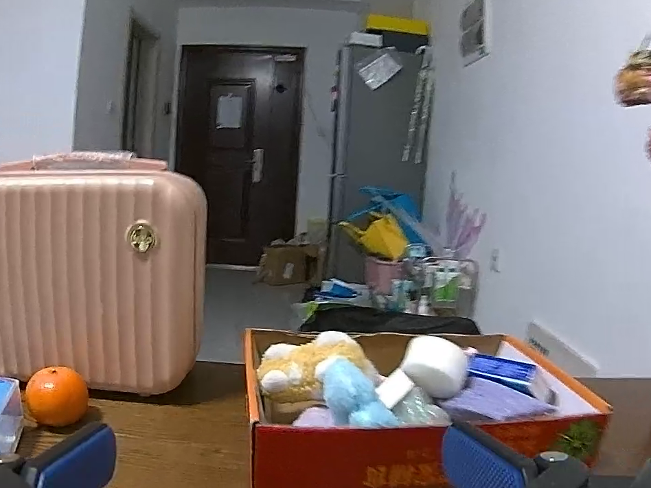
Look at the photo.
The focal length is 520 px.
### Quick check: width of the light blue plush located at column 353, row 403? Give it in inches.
1.5

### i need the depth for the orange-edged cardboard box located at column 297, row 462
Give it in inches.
14.5

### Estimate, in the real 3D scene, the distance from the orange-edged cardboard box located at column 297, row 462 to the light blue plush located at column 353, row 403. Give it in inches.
2.4

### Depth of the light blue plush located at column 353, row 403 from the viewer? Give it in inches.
14.8

